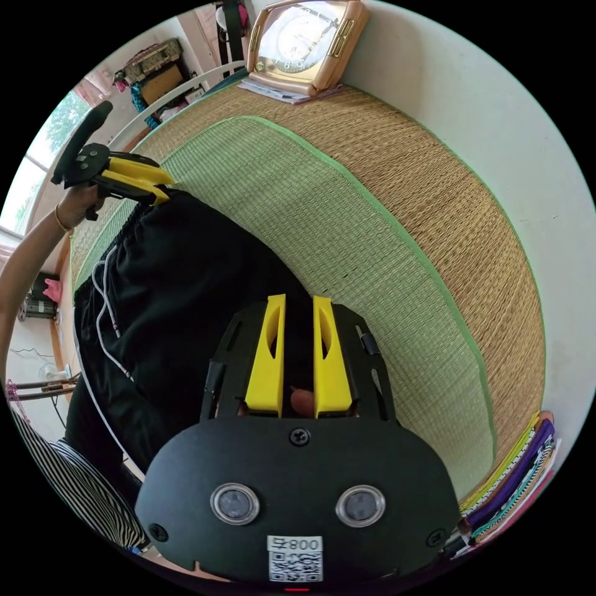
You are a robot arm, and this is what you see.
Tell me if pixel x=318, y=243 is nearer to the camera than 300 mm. Yes.
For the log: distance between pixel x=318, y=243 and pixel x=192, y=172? They're about 229 mm apart.
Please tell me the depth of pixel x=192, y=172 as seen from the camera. The camera is 189 mm from pixel x=192, y=172.
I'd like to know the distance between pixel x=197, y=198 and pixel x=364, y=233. Roughly 207 mm in a straight line.
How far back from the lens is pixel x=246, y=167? Roughly 179 mm from the viewpoint.
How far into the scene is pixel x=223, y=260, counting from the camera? Approximately 160 mm.
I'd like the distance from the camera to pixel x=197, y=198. Roughly 176 mm.
